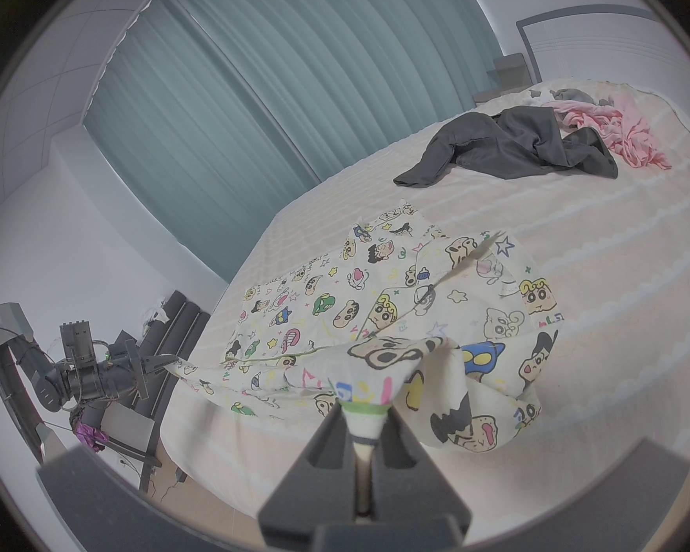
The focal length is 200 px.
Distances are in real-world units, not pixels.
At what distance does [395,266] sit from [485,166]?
310mm

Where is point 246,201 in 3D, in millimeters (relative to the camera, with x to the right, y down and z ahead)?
(-875, -659, 1646)

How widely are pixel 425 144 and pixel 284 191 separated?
3.901 feet

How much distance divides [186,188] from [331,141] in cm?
141.1

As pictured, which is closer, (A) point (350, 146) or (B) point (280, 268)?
(B) point (280, 268)

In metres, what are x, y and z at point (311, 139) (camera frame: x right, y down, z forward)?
(-0.249, -0.971, 1.290)

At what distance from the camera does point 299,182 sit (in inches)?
59.30

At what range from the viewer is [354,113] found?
45.68 inches

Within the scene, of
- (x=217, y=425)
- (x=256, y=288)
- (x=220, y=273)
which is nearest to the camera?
(x=217, y=425)

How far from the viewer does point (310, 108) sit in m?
1.144

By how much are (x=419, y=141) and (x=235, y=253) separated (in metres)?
1.995

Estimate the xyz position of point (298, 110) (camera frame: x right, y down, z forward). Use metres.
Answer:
(-0.328, -1.134, 1.149)

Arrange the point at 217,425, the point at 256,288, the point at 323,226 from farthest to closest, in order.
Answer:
the point at 323,226 > the point at 256,288 > the point at 217,425

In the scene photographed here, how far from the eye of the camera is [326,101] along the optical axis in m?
1.107

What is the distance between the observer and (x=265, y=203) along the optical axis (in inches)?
64.79

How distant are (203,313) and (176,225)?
0.974 m

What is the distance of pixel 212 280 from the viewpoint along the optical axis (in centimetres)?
210.4

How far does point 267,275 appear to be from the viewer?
0.640 metres

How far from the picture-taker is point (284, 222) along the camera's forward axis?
1055mm

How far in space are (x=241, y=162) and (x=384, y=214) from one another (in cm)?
154.2

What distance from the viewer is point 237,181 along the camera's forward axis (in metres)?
1.523

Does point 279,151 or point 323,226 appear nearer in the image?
point 323,226

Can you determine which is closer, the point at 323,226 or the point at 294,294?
the point at 294,294
